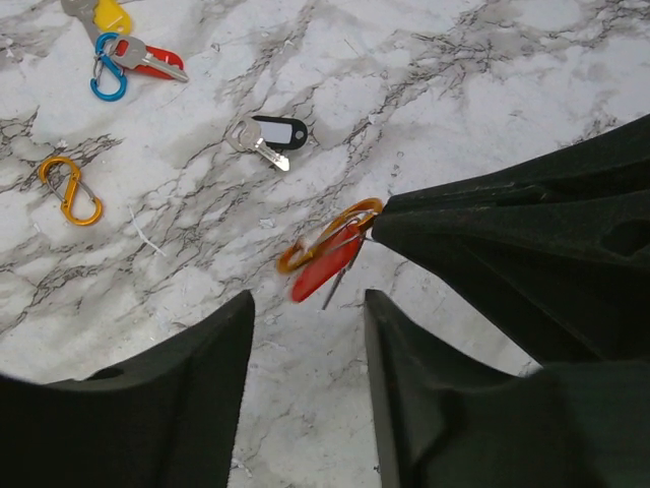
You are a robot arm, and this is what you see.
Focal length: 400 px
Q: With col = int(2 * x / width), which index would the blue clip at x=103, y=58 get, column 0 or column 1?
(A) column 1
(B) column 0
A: (B) column 0
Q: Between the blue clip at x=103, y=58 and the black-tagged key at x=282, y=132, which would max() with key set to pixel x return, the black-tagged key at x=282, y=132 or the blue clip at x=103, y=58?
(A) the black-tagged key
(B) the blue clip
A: (A) the black-tagged key
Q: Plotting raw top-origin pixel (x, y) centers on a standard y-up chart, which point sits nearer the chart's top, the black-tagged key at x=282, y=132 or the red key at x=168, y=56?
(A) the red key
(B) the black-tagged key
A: (B) the black-tagged key
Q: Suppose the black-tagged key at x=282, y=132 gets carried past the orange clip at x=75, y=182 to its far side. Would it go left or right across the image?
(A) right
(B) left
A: (B) left
